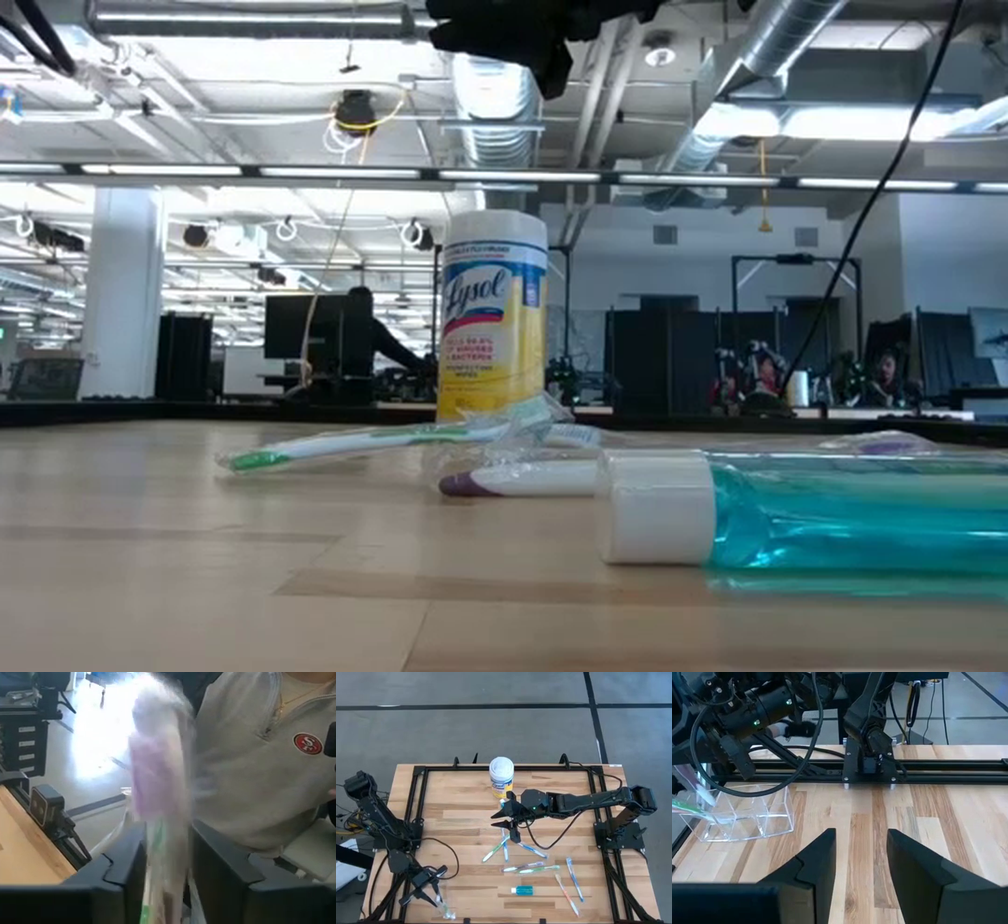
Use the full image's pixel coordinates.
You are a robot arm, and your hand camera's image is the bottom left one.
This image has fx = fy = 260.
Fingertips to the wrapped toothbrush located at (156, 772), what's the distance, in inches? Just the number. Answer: 1.1
